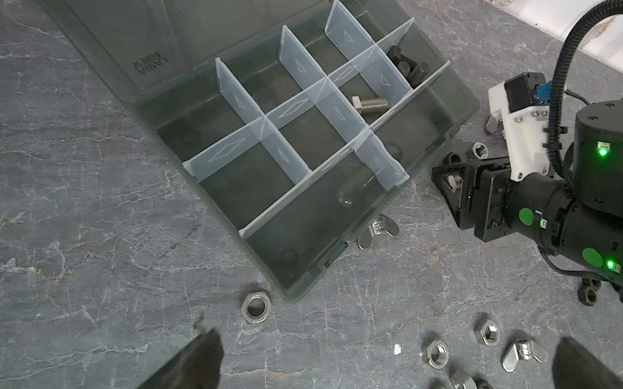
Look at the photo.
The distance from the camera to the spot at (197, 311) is 314mm.
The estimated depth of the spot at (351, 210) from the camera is 355mm.
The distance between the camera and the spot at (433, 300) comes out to 349mm.
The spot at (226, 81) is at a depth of 318mm.
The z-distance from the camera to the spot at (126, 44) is 353mm.
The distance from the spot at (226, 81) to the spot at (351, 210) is 167mm.
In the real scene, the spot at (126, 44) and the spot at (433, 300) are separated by 388mm, point to point.
